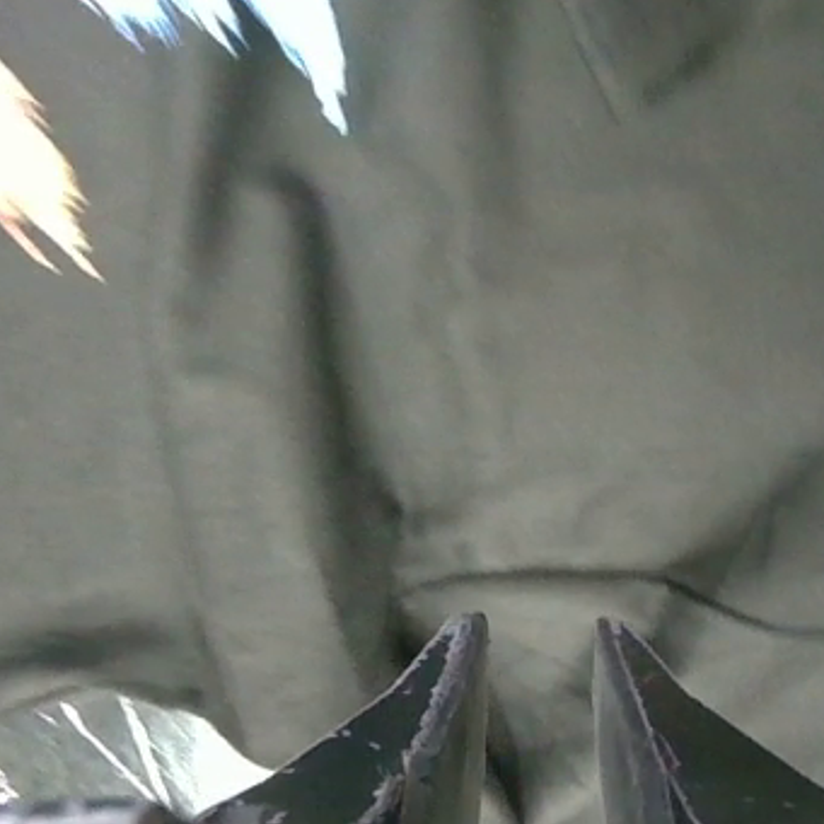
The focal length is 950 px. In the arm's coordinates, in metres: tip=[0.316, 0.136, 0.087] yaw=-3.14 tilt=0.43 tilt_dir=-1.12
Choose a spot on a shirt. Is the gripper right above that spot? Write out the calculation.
Shirt: pixel (682, 288)
Going straight down, the gripper lands at: (605, 441)
Error right in the picture ≈ 0.015 m
Error up in the picture ≈ 0.036 m
Picture right, in the arm's axes = (cos(yaw), sin(yaw)) = (cos(-3.14), sin(-3.14)) = (-1.000, -0.002)
Picture up, in the arm's axes = (-sin(yaw), cos(yaw)) = (0.002, -1.000)
Move = error right × picture right + error up × picture up = 0.015 × (-1.000, -0.002) + 0.036 × (0.002, -1.000) = (-0.015, -0.036) m
Goal = tip + move = (0.316, 0.136) + (-0.015, -0.036) = (0.301, 0.100) m
Distance to move = √((-0.015)² + (-0.036)²) = 0.039 m
Lined up (within 0.02 m)? 0.039 ≥ 0.02, so no
